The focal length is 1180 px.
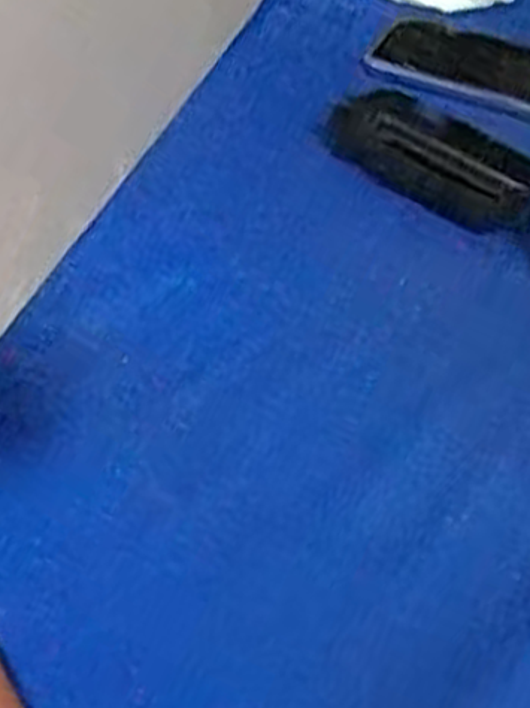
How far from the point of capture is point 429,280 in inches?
21.66

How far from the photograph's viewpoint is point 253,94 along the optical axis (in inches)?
25.68

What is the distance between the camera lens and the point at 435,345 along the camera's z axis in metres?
0.535

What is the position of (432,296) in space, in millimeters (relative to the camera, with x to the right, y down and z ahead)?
(78, -27, 547)

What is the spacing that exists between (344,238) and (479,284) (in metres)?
0.070

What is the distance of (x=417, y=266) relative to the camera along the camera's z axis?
0.557 metres

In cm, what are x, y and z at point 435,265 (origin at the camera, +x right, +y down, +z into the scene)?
(8.1, -4.2, 55.4)

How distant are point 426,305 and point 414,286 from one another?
0.038 ft

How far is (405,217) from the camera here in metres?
0.570

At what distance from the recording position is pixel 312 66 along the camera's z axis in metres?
0.665

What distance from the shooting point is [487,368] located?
1.724 ft

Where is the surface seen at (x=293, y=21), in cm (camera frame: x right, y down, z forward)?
(1.7, -19.8, 69.6)

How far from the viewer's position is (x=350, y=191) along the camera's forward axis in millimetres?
580

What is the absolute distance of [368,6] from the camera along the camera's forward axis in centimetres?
75.0

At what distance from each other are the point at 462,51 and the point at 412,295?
0.731ft
